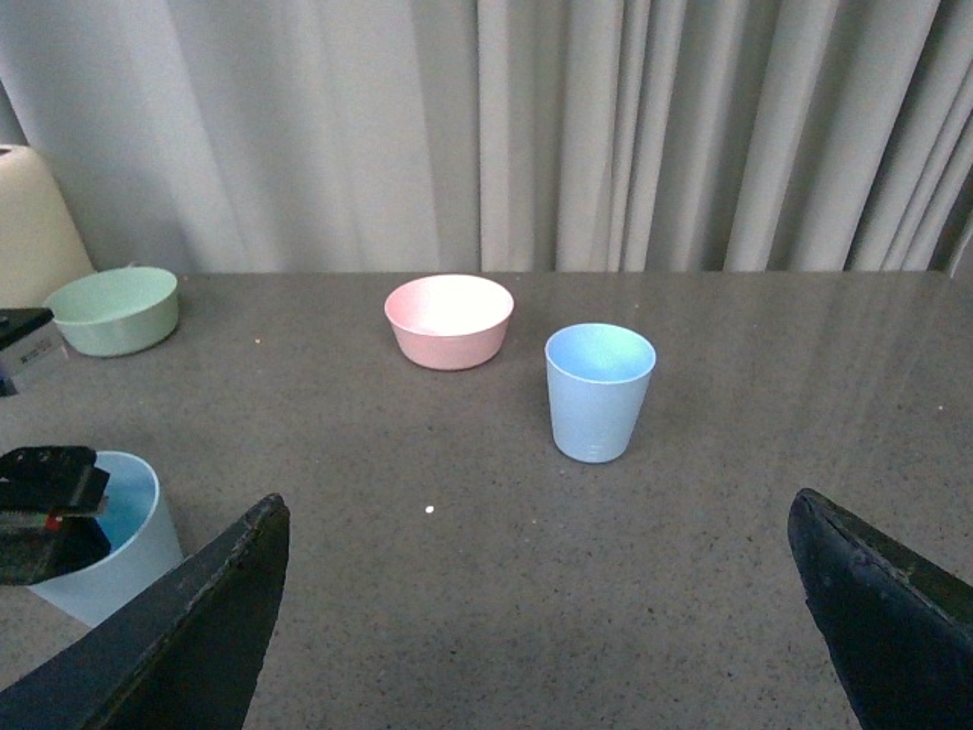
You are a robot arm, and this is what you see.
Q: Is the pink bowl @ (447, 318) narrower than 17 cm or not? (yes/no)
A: yes
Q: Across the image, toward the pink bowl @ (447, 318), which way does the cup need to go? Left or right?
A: left
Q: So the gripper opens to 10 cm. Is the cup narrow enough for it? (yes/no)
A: yes
